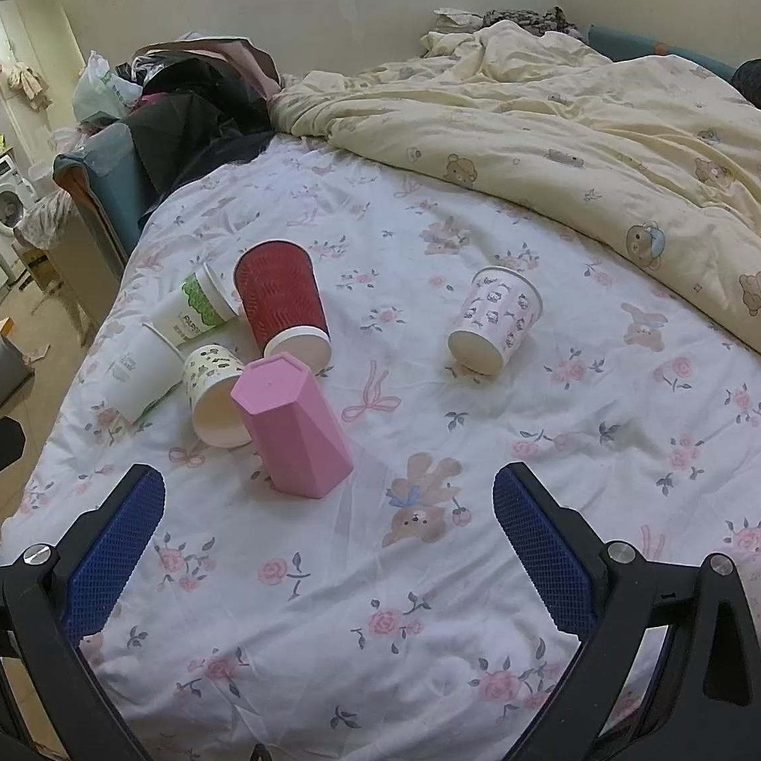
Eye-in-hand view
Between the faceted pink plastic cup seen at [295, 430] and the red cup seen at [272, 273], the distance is 18cm.
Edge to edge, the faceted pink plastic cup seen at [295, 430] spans 5cm.
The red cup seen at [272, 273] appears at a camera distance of 38cm.
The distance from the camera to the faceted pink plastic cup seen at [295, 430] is 25cm.
